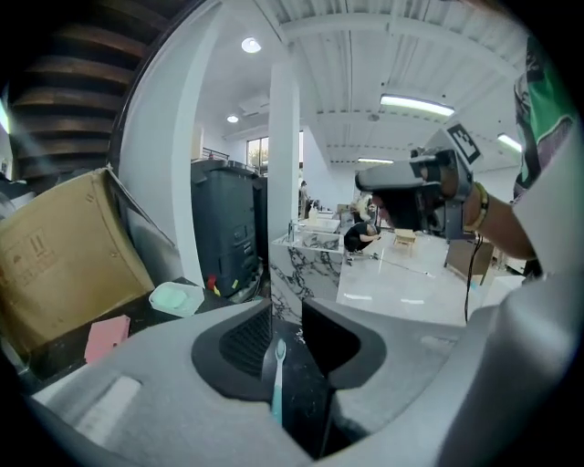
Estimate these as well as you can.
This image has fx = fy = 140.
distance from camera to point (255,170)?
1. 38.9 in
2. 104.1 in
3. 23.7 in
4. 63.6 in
1.
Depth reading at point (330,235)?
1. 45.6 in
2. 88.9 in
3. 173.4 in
1.
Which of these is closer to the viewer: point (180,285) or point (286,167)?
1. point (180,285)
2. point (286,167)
1.
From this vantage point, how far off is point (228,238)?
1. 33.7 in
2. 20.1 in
1.
